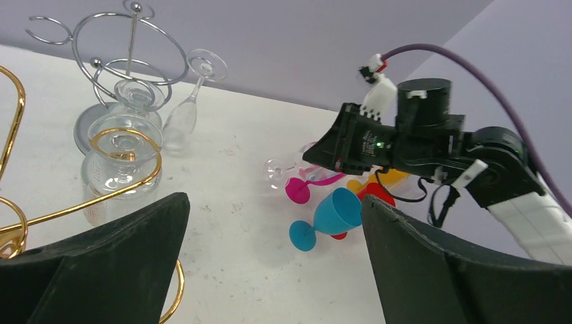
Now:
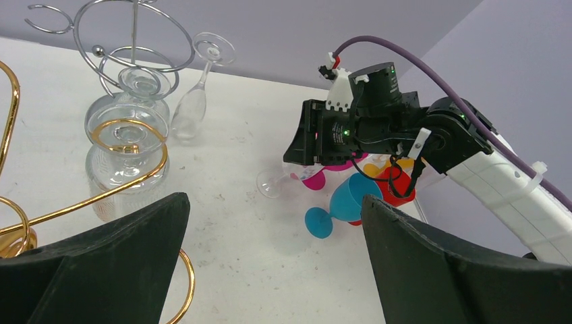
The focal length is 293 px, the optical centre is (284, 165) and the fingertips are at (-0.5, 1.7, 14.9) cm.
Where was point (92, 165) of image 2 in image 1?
[87, 171]
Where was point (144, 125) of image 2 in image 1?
[140, 135]
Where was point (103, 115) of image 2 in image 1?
[102, 124]
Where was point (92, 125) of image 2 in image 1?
[91, 132]
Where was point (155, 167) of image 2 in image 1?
[149, 174]
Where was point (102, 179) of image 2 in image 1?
[96, 185]
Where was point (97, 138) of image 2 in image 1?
[96, 145]
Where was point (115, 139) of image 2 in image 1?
[113, 147]
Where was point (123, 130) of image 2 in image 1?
[121, 139]
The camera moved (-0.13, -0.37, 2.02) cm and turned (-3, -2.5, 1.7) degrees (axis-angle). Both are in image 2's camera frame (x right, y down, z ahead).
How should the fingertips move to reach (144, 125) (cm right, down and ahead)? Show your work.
In image 1: (140, 135)
Lens distortion: small
Corrected for the turn = (140, 135) rotated by (3, 2.5, -1.7) degrees = (154, 124)
Shift in x = 154 - 144 = 10 px
Pixels from centre = 154 - 284 = -130 px
Depth = (focal length * move right - pixels from centre * move ahead) / shift = (293 * (-0.13) - (-130) * 2.02) / 10 = (-38.09 - (-262.6)) / 10 = 224.51 / 10 = 22.5 cm
Right of the camera ~ -10.9 cm
Down from the camera ~ -3.1 cm
From the fingertips = (right, down, depth) - fingertips = (-10.9, -3.1, 22.5) - (-0.5, 1.7, 14.9) = (-10.4, -4.8, 7.6) cm
Would closing now pinch that exact spot? no
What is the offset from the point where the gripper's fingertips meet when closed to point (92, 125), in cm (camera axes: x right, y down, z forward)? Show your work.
In image 1: (91, 132)
Lens distortion: small
Corrected for the turn = (91, 132) rotated by (3, 2.5, -1.7) degrees = (107, 123)
Shift in x = 107 - 92 = 15 px
Pixels from centre = 107 - 284 = -177 px
Depth = (focal length * move right - pixels from centre * move ahead) / shift = (293 * (-0.13) - (-177) * 2.02) / 15 = (-38.09 - (-357.54)) / 15 = 319.45 / 15 = 21.3 cm
Right of the camera ~ -14.2 cm
Down from the camera ~ -3.0 cm
From the fingertips = (right, down, depth) - fingertips = (-14.2, -3.0, 21.3) - (-0.5, 1.7, 14.9) = (-13.7, -4.7, 6.4) cm
Would closing now pinch that exact spot? no
